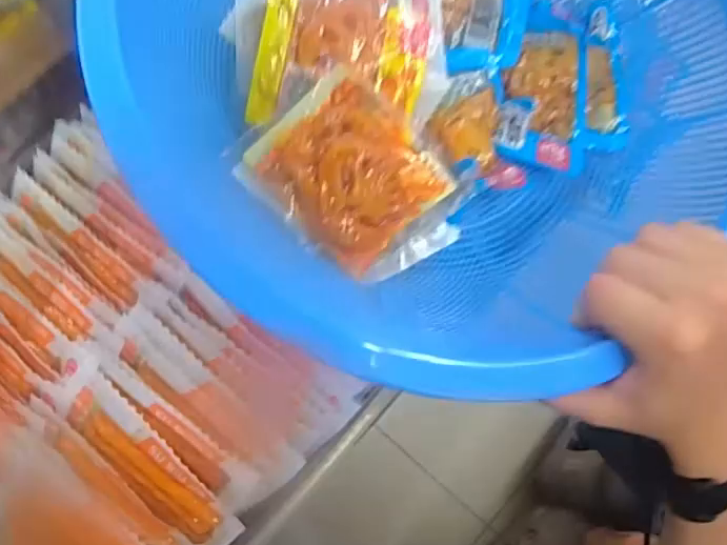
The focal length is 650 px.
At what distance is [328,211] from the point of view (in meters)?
0.33

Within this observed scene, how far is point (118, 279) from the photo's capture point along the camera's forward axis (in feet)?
1.06

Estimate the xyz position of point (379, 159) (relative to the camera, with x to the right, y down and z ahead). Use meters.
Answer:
(0.009, -0.058, 0.331)

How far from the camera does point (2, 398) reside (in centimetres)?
30.0

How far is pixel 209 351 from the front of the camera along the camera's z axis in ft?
1.06

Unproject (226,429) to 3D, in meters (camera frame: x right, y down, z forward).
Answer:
(-0.068, 0.079, 0.315)

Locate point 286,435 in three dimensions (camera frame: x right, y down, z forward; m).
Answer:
(-0.038, 0.083, 0.319)

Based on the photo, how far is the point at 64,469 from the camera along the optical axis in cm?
30.0

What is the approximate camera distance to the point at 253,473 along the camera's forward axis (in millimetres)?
313

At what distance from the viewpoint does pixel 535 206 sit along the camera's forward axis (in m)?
0.37

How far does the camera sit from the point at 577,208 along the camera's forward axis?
37.6 centimetres

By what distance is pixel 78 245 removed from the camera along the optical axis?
12.84 inches
